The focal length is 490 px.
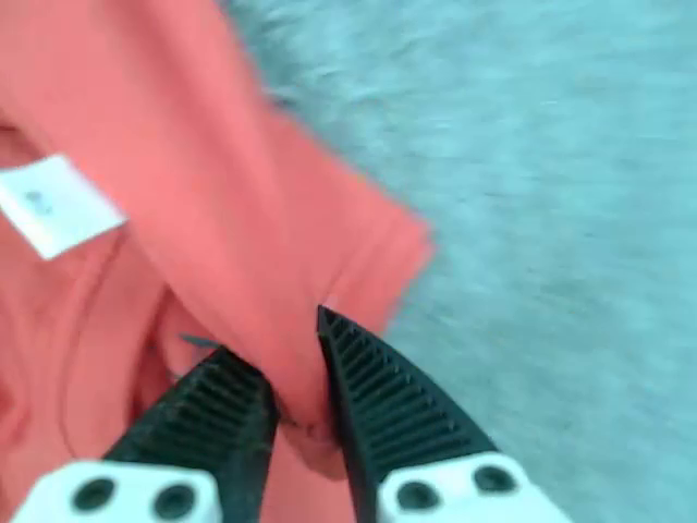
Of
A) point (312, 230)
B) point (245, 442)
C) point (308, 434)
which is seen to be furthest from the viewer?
point (312, 230)

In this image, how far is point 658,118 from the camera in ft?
0.556

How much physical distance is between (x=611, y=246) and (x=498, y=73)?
0.258 ft

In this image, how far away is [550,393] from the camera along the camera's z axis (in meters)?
0.205

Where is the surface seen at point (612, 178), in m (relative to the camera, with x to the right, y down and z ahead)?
(0.096, -0.027, 0.176)

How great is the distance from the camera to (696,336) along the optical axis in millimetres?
202

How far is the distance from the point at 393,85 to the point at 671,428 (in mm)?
192

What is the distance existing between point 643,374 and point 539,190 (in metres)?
0.097

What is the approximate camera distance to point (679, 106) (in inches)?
6.64

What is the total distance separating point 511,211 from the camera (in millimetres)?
177

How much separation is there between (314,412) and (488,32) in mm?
126

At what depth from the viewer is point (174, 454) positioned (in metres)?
0.085

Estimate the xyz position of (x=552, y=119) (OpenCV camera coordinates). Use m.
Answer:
(0.071, -0.046, 0.167)

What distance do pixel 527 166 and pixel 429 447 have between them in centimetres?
11.8

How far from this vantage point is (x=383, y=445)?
0.089m

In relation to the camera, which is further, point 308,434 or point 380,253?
point 380,253

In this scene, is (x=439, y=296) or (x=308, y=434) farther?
(x=439, y=296)

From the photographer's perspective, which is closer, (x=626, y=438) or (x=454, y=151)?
(x=454, y=151)

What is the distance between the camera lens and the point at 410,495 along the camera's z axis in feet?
0.249

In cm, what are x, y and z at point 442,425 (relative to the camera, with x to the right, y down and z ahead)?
(1.8, 3.1, 9.1)

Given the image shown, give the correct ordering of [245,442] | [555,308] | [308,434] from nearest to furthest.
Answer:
[245,442]
[308,434]
[555,308]

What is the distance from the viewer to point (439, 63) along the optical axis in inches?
6.24

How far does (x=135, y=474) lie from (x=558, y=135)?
15.9 cm
